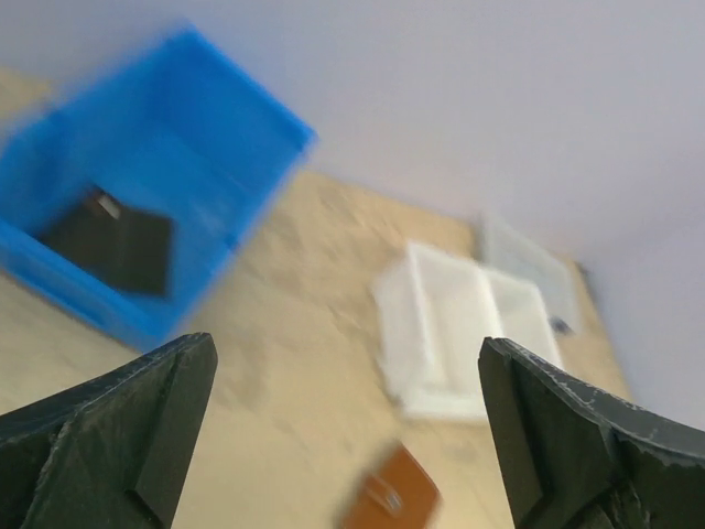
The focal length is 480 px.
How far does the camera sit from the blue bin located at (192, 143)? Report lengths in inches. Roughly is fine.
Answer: 19 in.
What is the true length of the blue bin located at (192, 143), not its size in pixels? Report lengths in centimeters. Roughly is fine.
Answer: 25 cm.
